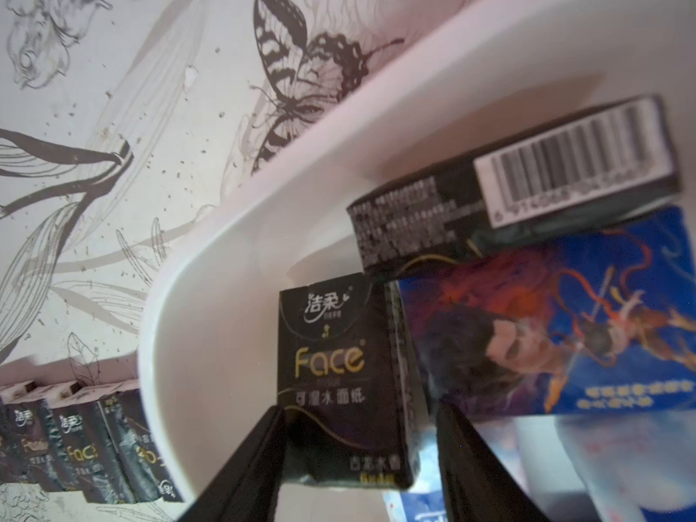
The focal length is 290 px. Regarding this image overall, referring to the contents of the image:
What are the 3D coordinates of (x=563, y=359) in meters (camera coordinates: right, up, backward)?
(0.059, -0.025, -0.077)

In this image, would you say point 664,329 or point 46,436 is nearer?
point 664,329

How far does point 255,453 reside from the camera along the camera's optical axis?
2.97 inches

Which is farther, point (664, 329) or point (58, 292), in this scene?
point (58, 292)

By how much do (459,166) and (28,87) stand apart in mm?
249

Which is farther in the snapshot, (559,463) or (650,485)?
(559,463)

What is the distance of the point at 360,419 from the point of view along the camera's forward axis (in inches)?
3.49

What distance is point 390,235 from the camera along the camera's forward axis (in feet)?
0.226

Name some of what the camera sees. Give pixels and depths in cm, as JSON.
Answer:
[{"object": "black Face packet", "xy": [339, 361], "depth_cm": 9.4}]

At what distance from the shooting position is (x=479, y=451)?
7.2cm

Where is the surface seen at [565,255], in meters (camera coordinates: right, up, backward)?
(0.057, 0.001, -0.073)

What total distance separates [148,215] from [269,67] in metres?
0.099

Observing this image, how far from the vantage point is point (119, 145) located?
0.527 feet

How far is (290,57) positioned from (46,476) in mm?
285

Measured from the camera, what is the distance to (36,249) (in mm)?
201

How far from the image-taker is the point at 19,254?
0.208 meters

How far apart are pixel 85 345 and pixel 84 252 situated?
0.197 ft

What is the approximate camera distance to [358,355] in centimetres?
9.2
